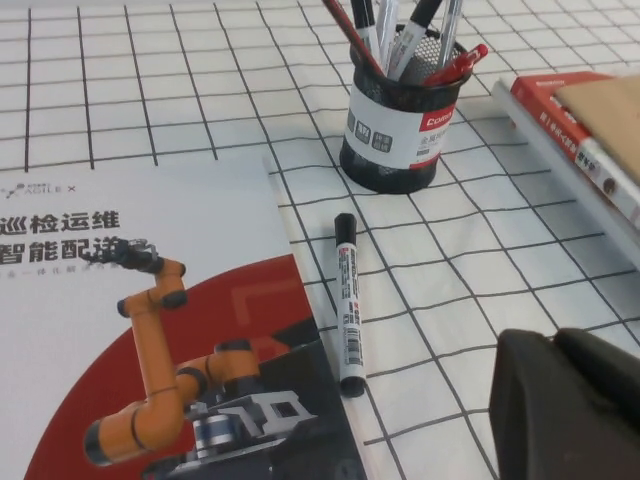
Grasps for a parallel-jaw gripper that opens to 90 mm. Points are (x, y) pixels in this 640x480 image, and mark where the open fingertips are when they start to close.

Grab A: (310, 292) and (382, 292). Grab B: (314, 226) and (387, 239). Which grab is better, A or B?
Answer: A

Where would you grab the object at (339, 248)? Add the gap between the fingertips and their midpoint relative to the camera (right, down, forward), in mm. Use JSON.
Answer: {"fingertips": [[320, 293], [373, 297]], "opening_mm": 35, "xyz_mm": [22, 32, 402]}

